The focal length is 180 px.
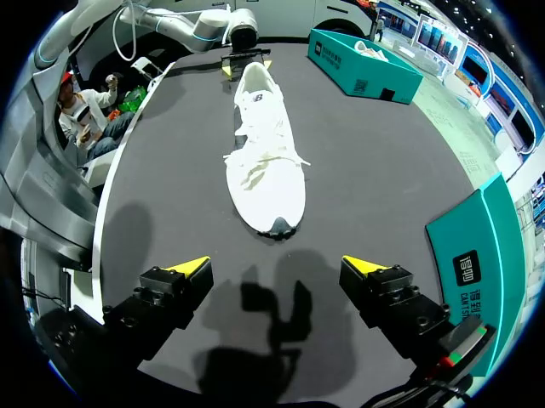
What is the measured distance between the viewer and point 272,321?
7.39 inches

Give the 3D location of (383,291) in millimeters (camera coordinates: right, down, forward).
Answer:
(51, 45, 64)

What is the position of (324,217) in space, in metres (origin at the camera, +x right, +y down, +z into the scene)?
(0.074, 0.031, 0.258)

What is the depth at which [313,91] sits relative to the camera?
0.433 meters

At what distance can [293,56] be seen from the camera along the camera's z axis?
594 millimetres

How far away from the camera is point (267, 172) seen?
0.206 metres

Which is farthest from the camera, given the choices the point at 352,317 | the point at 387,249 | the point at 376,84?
the point at 376,84

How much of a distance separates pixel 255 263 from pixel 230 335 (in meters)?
0.107

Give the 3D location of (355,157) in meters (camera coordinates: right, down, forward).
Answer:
(0.156, -0.074, 0.316)

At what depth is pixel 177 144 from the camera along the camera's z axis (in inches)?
12.88

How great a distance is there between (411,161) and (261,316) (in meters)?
0.429

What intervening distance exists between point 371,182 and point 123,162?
1.756 ft

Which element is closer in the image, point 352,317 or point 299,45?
point 352,317

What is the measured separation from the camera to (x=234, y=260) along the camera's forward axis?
226 millimetres

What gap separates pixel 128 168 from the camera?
301 mm

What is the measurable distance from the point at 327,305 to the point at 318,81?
0.576 metres

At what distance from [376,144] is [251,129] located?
0.285m

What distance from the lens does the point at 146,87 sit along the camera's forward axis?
132.2cm

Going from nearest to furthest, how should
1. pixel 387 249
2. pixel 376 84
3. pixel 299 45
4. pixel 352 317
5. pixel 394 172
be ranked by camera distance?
pixel 352 317, pixel 387 249, pixel 394 172, pixel 376 84, pixel 299 45

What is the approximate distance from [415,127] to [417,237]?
0.363m

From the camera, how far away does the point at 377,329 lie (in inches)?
6.81

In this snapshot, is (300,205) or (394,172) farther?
(394,172)

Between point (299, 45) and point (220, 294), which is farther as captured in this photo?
point (299, 45)
